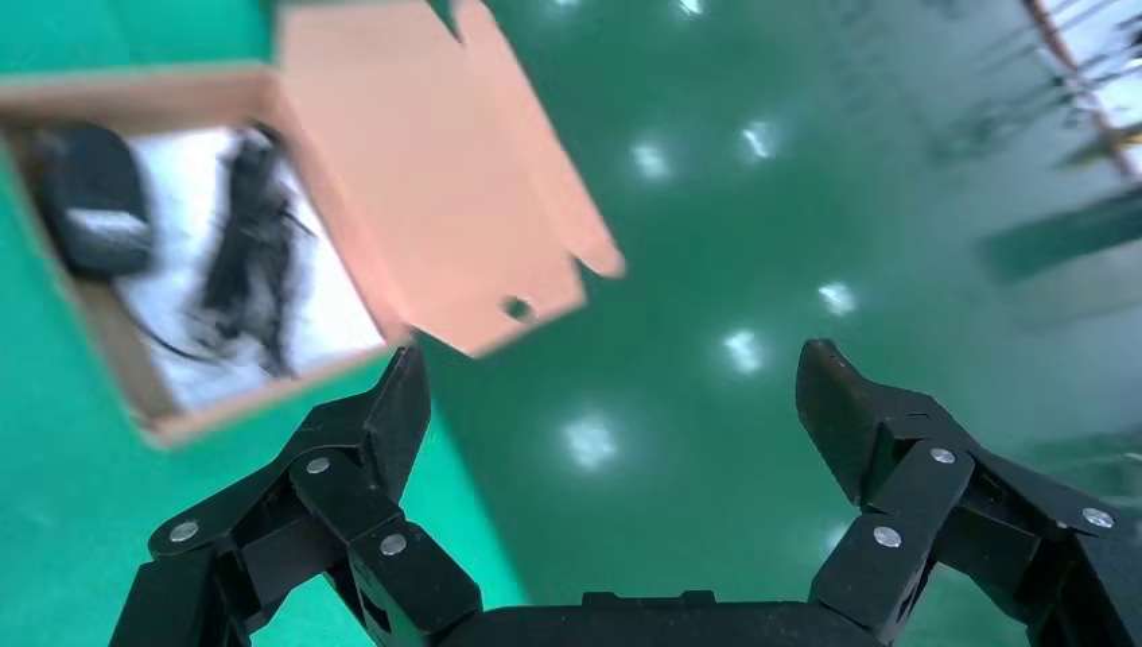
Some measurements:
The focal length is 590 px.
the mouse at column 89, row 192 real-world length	10.8 cm.
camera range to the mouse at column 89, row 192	38.9 cm.
